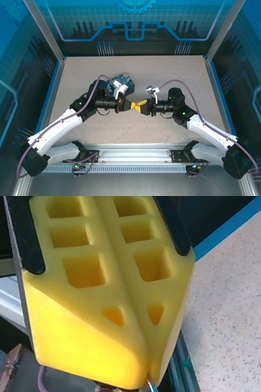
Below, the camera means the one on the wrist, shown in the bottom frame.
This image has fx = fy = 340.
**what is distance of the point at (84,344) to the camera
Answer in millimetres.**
86 mm from the camera.

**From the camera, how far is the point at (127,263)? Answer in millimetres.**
I'd estimate 94 mm.

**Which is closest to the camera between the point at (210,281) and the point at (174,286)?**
The point at (174,286), I think.

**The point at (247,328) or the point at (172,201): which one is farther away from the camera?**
The point at (247,328).

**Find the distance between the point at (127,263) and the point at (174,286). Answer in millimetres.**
That's roughly 15 mm.

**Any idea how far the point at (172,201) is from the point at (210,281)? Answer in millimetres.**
It comes to 507 mm.

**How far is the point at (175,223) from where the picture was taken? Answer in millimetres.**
Around 105 mm.

